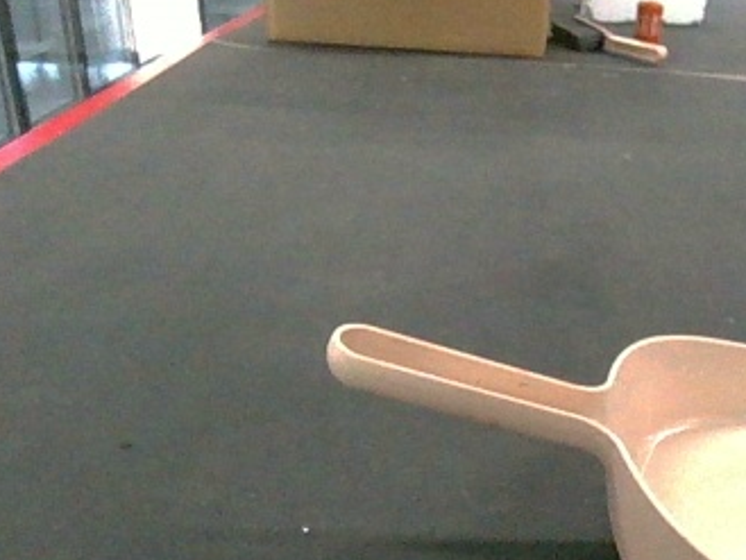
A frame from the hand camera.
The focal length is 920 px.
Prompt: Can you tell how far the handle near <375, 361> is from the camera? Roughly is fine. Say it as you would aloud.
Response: thirty-seven centimetres

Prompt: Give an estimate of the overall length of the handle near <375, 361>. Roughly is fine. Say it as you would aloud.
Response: eleven centimetres

